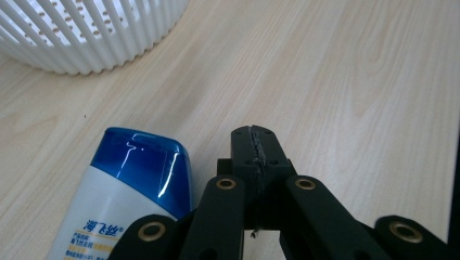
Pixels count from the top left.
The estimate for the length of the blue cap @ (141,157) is 46 mm.
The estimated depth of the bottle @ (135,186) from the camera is 96 mm.
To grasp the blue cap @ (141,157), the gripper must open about 26 mm.
